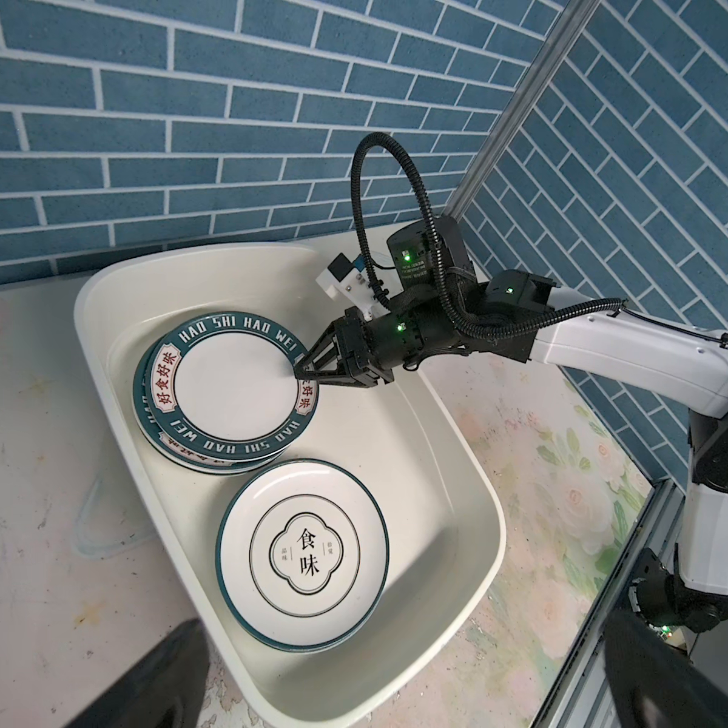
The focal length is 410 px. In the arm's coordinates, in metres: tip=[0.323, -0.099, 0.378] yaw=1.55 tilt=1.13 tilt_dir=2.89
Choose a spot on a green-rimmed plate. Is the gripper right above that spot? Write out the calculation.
Green-rimmed plate: at (232, 403)
Going straight down, the gripper lands at: (233, 684)
Error right in the picture ~ -0.049 m
Error up in the picture ~ 0.256 m
Picture right, in the arm's axes = (cos(yaw), sin(yaw)) = (cos(1.55), sin(1.55)) = (0.021, 1.000)
Picture up, in the arm's axes = (-sin(yaw), cos(yaw)) = (-1.000, 0.021)
Move = error right * picture right + error up * picture up = -0.049 * (0.021, 1.000) + 0.256 * (-1.000, 0.021) = (-0.257, -0.044) m
Target = tip + move = (0.323, -0.099) + (-0.257, -0.044) = (0.066, -0.143) m
Distance to move = sqrt((-0.257)**2 + (-0.044)**2) = 0.261 m
Lined up (within 0.02 m)? 0.261 >= 0.02, so no
